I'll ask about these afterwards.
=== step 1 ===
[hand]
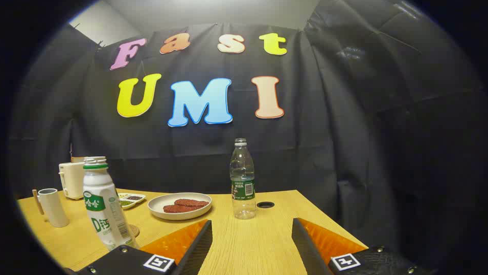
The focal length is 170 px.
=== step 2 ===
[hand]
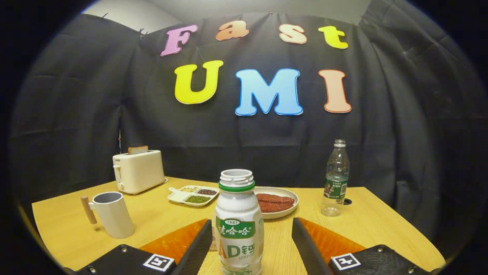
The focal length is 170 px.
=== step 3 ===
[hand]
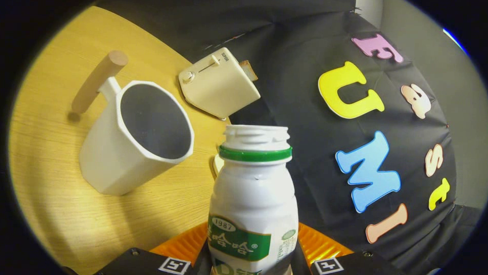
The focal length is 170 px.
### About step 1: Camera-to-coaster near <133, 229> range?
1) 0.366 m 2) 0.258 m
2

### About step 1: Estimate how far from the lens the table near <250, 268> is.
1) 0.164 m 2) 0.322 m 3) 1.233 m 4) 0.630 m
1

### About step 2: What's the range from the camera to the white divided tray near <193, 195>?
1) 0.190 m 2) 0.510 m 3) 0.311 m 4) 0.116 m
2

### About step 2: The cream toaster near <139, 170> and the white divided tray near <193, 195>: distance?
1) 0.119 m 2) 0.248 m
2

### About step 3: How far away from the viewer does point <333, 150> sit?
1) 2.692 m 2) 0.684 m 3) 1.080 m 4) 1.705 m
2

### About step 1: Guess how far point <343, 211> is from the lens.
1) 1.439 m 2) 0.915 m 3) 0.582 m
3

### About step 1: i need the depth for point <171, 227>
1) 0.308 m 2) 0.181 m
1

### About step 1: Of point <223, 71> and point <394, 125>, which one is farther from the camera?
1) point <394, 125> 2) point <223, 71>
2

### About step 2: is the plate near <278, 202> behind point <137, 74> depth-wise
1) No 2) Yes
1

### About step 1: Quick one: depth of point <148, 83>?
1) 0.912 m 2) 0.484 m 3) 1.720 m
1

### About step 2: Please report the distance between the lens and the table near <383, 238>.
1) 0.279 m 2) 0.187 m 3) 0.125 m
2

